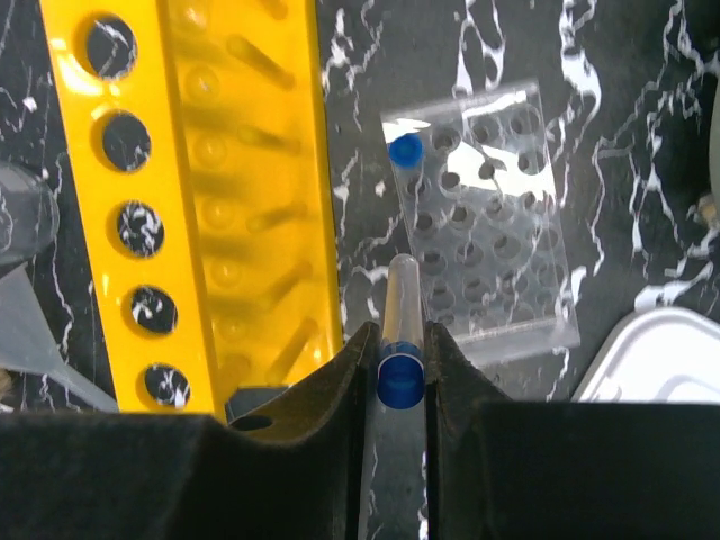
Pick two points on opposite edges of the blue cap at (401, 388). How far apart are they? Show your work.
True span ≈ 1.4 cm
Edges: (401, 353), (401, 408)
Span in the image = 408 - 353 = 55 px
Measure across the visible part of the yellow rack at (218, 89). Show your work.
True span ≈ 11.1 cm
Edges: (81, 214), (328, 193)
Span in the image = √((328 - 81)² + (214 - 193)²) = 248 px
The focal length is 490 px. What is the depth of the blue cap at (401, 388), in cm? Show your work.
Distance = focal length · true span / span in the image = 490 · 1.4 / 55 = 12.5 cm
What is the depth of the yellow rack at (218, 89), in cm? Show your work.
Distance = focal length · true span / span in the image = 490 · 11.1 / 248 = 21.9 cm
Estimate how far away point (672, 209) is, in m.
0.271
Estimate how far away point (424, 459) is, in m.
0.302
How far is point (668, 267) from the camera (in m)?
0.278
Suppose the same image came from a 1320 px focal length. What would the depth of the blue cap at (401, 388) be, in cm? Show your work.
Distance = focal length · true span / span in the image = 1320 · 1.4 / 55 = 33.6 cm
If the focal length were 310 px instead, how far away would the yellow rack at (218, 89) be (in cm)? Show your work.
Distance = focal length · true span / span in the image = 310 · 11.1 / 248 = 13.9 cm
